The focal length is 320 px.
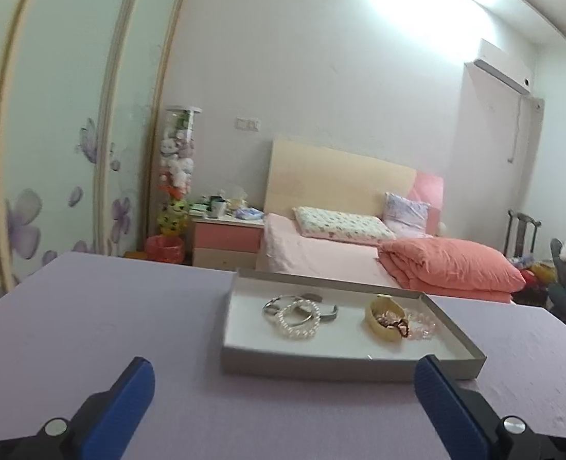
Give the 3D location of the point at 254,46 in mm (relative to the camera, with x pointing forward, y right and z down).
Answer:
(2120, -211, -1416)

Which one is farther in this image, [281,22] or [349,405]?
[281,22]

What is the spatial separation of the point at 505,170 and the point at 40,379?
3599 mm

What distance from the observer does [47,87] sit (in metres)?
0.780

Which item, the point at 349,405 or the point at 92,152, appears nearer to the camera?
the point at 349,405

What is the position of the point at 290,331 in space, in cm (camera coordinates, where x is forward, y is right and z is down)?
(38.4, 0.9, 12.7)

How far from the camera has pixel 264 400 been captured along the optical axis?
265 millimetres

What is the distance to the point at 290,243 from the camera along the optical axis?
1.818 m

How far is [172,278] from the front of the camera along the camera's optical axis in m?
0.490

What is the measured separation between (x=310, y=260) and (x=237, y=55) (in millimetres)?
1646

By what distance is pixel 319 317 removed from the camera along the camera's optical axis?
0.424 metres

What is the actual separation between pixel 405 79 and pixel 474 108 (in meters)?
0.793

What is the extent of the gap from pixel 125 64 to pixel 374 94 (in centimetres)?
183.4

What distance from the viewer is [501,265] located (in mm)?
1352

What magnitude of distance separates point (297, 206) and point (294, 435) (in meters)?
2.187

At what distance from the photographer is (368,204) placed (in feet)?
8.048

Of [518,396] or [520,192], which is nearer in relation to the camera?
[518,396]

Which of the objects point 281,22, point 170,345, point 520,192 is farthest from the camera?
point 520,192

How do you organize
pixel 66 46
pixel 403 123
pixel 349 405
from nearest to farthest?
1. pixel 349 405
2. pixel 66 46
3. pixel 403 123

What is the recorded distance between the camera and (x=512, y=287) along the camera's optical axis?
132.5 cm

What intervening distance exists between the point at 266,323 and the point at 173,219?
1896 mm

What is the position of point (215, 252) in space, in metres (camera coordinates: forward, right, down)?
(2.095, -0.454, 0.145)

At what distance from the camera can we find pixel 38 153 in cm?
82.9
